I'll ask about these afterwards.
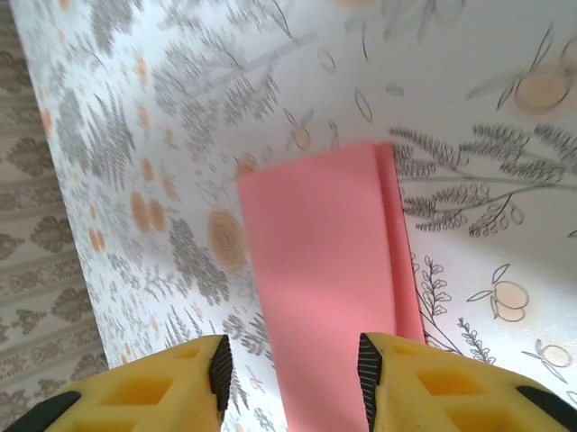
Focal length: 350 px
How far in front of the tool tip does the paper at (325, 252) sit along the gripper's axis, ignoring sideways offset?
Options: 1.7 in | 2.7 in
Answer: 2.7 in
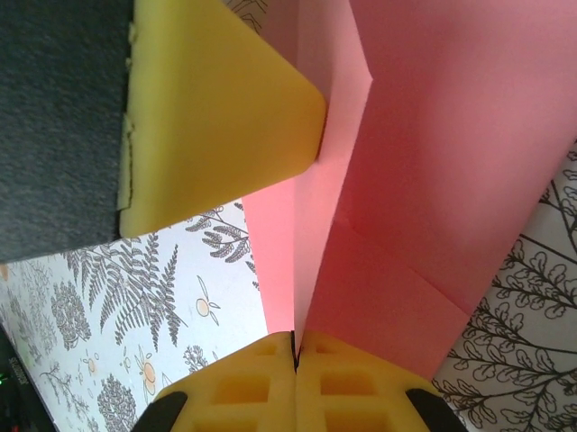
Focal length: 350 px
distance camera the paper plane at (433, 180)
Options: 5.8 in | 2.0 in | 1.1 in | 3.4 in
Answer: 3.4 in
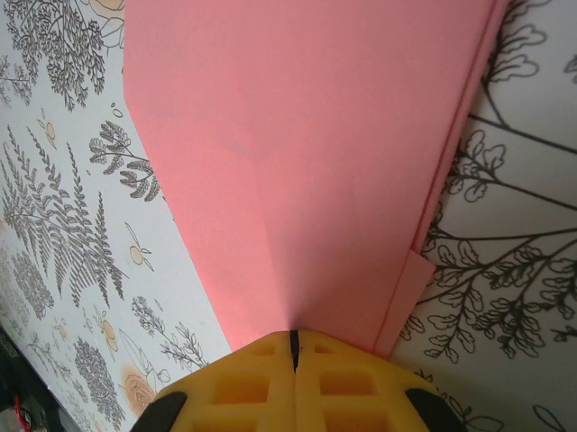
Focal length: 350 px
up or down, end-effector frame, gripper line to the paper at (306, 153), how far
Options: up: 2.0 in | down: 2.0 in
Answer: up: 2.0 in
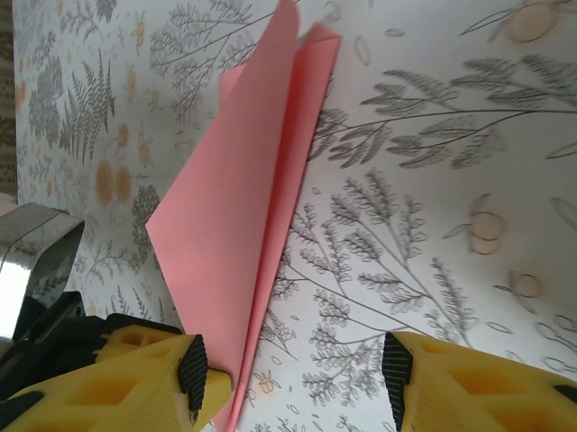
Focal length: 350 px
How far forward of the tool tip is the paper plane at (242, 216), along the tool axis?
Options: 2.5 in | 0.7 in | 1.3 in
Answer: 2.5 in
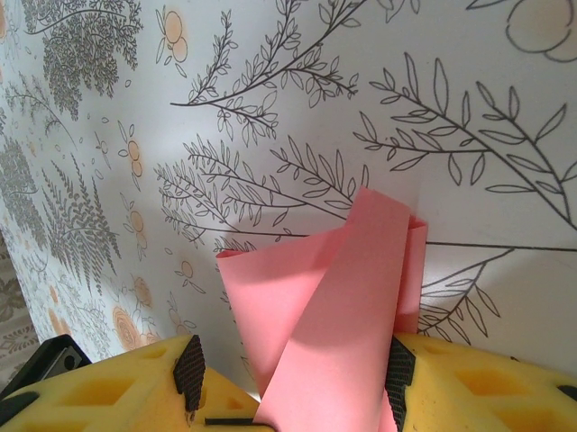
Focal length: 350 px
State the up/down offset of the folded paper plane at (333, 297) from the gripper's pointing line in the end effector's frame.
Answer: Up: 0.7 in
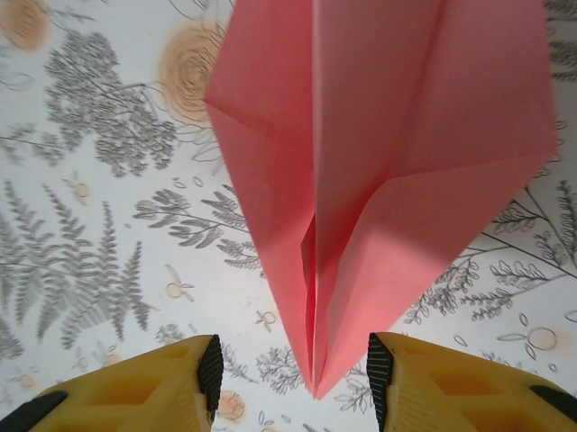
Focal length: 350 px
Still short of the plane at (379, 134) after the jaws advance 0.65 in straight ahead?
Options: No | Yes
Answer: Yes
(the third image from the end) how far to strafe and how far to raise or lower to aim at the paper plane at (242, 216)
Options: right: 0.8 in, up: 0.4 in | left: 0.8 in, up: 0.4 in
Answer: left: 0.8 in, up: 0.4 in
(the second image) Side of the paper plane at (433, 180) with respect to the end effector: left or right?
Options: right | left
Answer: right
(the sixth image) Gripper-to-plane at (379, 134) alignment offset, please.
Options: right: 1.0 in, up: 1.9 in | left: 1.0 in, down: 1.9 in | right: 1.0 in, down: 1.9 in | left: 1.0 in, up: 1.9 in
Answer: right: 1.0 in, up: 1.9 in
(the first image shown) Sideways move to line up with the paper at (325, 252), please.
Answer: Right: 0.6 in
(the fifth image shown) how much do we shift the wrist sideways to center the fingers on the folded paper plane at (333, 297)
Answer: Right: 0.3 in
